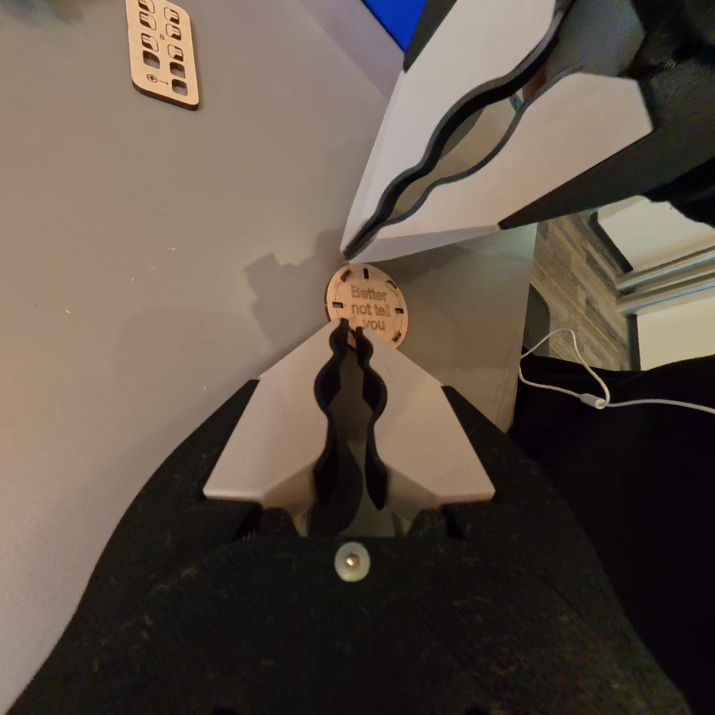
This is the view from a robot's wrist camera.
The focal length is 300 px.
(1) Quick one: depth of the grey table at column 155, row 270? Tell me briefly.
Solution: About 11.7cm.
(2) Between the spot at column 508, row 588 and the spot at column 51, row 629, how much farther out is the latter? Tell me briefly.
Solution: About 3.6cm further away.
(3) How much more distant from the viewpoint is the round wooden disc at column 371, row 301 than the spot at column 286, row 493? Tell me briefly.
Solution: Something like 10.3cm.
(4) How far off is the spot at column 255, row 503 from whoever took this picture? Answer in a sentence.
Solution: The camera is 6.3cm from the spot at column 255, row 503.
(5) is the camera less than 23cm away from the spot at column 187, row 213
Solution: Yes
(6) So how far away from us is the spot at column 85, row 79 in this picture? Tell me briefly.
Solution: 11.8cm.
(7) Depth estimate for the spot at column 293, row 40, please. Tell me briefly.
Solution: About 18.3cm from the camera.
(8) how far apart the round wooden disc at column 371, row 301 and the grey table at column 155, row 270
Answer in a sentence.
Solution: I'd say 10.1cm.
